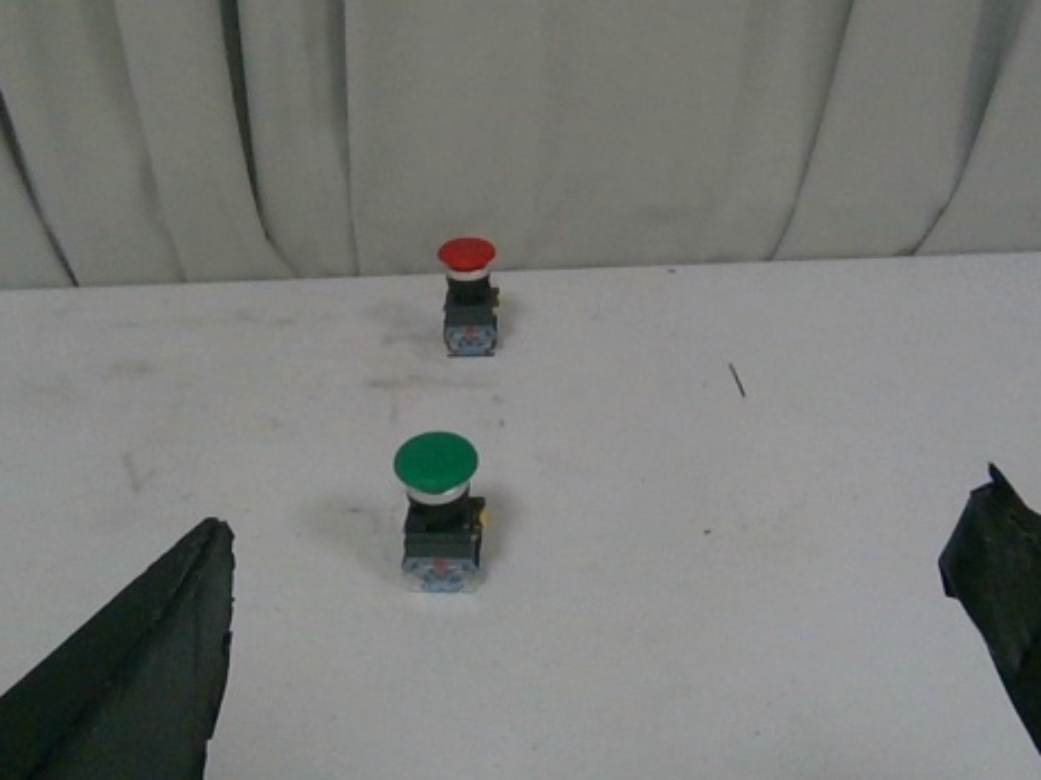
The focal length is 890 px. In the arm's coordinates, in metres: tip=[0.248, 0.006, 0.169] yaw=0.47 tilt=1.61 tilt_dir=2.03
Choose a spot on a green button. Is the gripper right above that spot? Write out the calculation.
Green button: at (435, 462)
Spot straight below the gripper: below the image
Gap right in the image ≈ -0.037 m
Gap up in the image ≈ 0.248 m
Image right, in the arm's axes = (cos(yaw), sin(yaw)) = (cos(0.47), sin(0.47)) = (0.892, 0.453)
Image up, in the arm's axes = (-sin(yaw), cos(yaw)) = (-0.453, 0.892)
Move = gap right × image right + gap up × image up = -0.037 × (0.892, 0.453) + 0.248 × (-0.453, 0.892) = (-0.145, 0.204) m
Target = tip + move = (0.248, 0.006) + (-0.145, 0.204) = (0.103, 0.210) m
Length of the move = √((-0.145)² + 0.204²) = 0.250 m
Lined up (within 0.02 m)? 0.250 ≥ 0.02, so no
